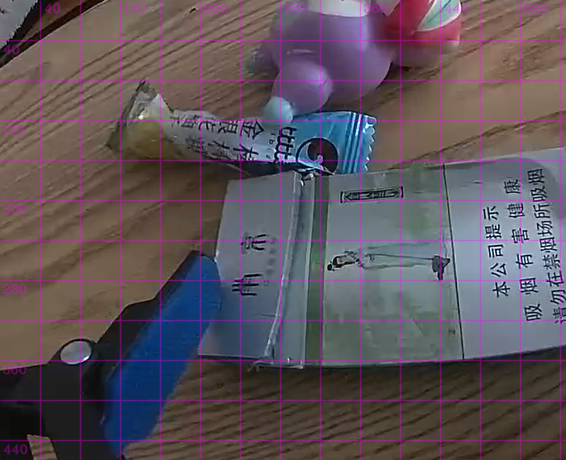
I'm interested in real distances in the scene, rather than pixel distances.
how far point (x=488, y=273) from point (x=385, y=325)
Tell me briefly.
1.1 inches
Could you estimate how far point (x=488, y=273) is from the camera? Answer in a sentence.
Point (x=488, y=273) sits about 4.1 inches away.
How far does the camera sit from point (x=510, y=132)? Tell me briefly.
About 5.2 inches from the camera.
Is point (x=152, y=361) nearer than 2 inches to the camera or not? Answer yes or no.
no
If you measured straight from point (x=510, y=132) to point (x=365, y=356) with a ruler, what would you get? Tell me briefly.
Straight line: 3.4 inches.
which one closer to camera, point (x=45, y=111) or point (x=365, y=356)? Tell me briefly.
Should be point (x=365, y=356).
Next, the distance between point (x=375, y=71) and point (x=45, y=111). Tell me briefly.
About 7.4 inches.
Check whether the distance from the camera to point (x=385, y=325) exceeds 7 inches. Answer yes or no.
no
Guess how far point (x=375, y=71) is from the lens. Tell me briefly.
Depth: 5.1 inches.
